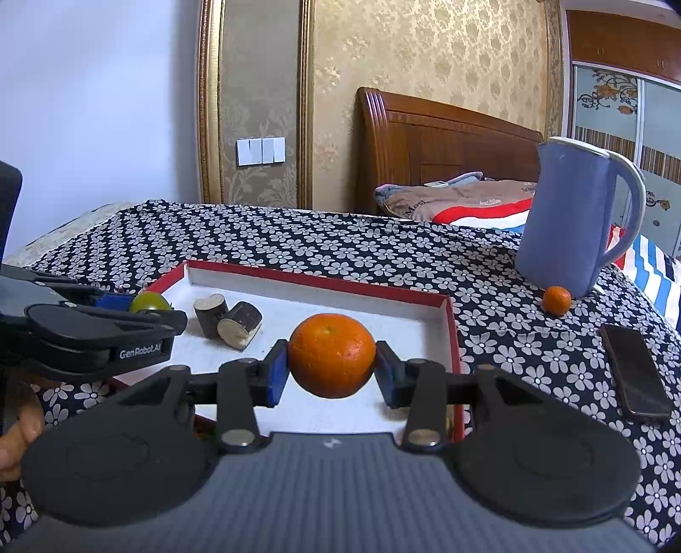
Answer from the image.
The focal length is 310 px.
200mm — is the spot at pixel (304,302) closer than that to the camera?
A. No
B. Yes

A

1000mm — is the spot at pixel (585,140) closer than that to the camera?
A. Yes
B. No

B

100mm — is the spot at pixel (203,363) closer than that to the camera?
A. No
B. Yes

A

40mm — is the spot at pixel (402,375) closer than that to the camera?
A. Yes
B. No

B

700mm — is the spot at pixel (239,293) closer than that to the camera?
A. No
B. Yes

B

590mm — is the spot at pixel (465,22) closer than that to the camera?
A. Yes
B. No

B

I want to know how far the spot at pixel (542,138) is from the camera.
A. 6930mm
B. 2000mm
C. 3723mm

B

Roughly how far is the spot at pixel (304,302) from the spot at pixel (585,140) in the actual scene?
A. 10125mm
B. 3653mm
C. 16857mm
D. 6082mm

B

